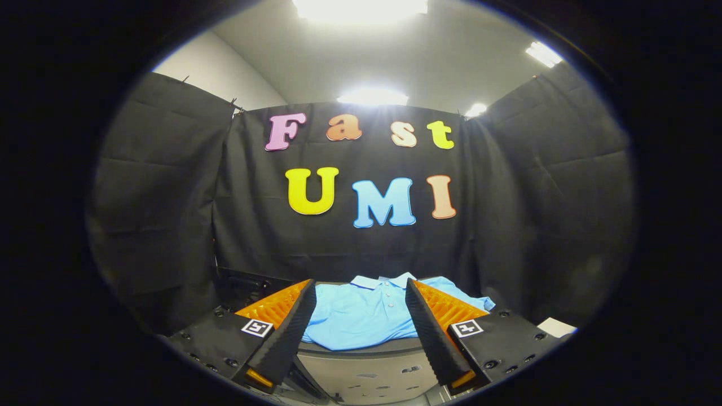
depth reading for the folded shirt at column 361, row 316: 29.8 cm
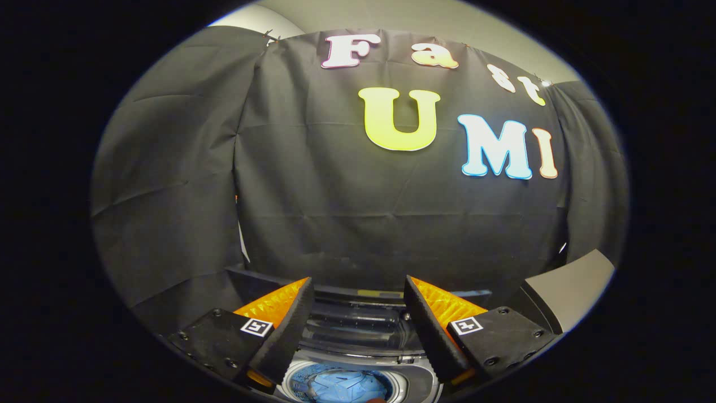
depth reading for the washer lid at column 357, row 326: 16.4 cm
